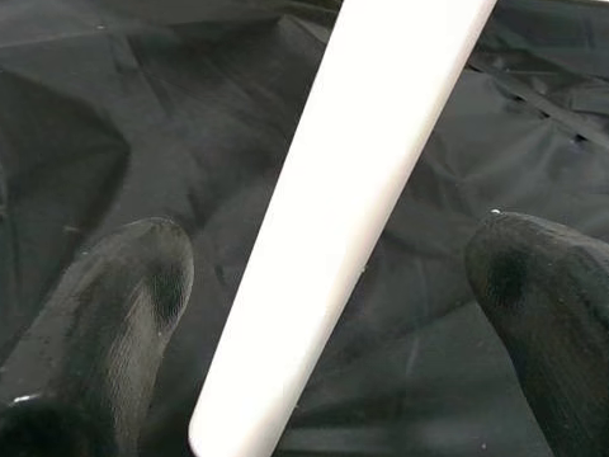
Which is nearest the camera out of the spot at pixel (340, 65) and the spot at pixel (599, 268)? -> For the spot at pixel (340, 65) versus the spot at pixel (599, 268), closer to the camera is the spot at pixel (599, 268).
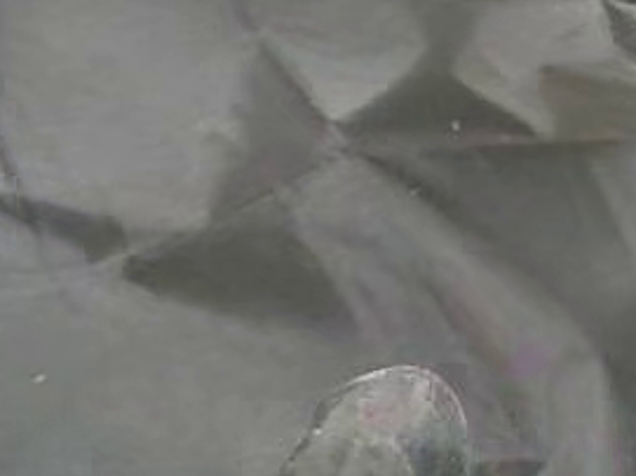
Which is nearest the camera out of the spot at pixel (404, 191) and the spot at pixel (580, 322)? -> For the spot at pixel (404, 191) versus the spot at pixel (580, 322), closer to the camera is the spot at pixel (580, 322).
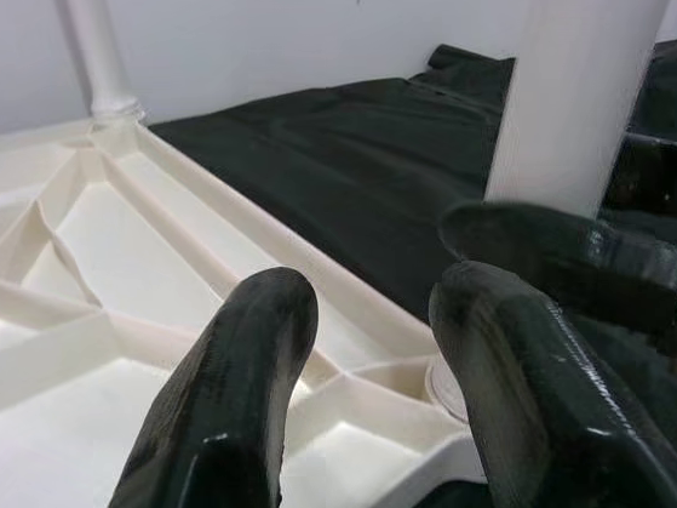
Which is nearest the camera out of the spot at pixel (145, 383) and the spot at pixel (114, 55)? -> For the spot at pixel (145, 383) versus the spot at pixel (114, 55), closer to the camera is the spot at pixel (145, 383).
